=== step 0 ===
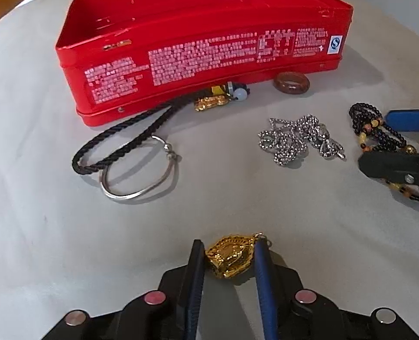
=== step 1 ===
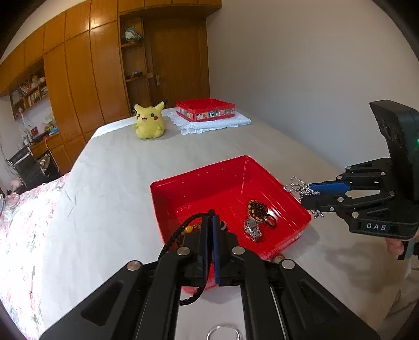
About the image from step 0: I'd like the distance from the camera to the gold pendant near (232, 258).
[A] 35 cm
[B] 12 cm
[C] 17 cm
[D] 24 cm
B
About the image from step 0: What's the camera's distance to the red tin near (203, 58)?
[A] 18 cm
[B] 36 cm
A
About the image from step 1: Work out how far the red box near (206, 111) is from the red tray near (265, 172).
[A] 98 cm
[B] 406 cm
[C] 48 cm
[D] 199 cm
C
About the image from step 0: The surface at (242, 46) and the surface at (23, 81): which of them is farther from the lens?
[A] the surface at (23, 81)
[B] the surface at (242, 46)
A
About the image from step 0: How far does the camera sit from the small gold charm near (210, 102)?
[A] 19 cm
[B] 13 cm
A
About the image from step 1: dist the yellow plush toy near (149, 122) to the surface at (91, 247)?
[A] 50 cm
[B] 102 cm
A
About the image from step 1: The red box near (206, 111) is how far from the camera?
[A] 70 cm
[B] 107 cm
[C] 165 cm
A
